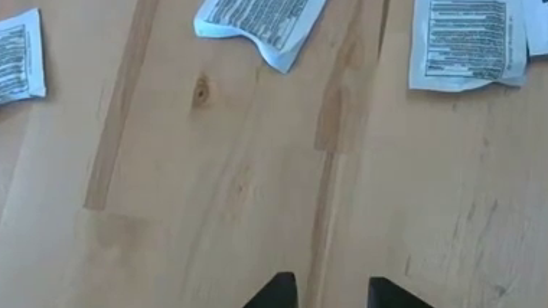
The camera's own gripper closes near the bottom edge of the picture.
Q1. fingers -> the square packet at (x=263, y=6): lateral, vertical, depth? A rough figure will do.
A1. Left: 26 millimeters, up: 74 millimeters, forward: 158 millimeters

